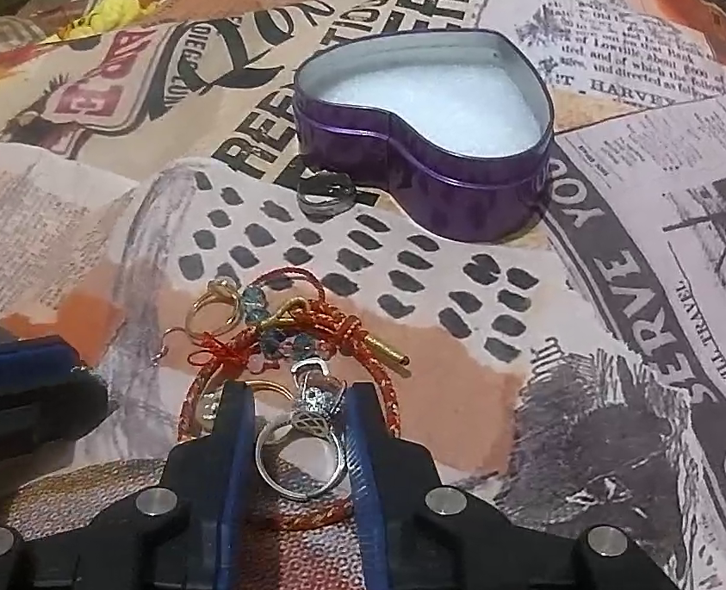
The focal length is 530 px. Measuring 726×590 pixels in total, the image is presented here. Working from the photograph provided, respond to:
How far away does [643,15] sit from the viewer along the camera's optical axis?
27.9 cm

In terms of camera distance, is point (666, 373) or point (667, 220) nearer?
point (666, 373)

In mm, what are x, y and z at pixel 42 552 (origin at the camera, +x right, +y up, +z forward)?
(-47, -40, 63)

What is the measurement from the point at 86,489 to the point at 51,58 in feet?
1.103

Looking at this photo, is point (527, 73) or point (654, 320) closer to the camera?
point (654, 320)

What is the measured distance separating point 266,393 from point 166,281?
5.9cm

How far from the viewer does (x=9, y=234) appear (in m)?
0.210

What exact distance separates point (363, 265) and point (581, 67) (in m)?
0.177

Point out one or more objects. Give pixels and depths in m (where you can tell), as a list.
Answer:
- purple heart-shaped tin [422,147]: 0.163 m
- dark ring [325,195]

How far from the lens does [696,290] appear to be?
15.7 cm

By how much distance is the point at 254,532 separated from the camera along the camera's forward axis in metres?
0.105

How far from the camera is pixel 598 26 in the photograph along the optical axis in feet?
0.872

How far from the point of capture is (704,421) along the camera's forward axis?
0.122 meters

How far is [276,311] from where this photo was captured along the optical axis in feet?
0.506

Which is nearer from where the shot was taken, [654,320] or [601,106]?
[654,320]

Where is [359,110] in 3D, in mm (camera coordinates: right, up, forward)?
(0, 63, 175)

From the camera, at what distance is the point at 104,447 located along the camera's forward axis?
4.84 inches

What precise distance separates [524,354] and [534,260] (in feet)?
0.131
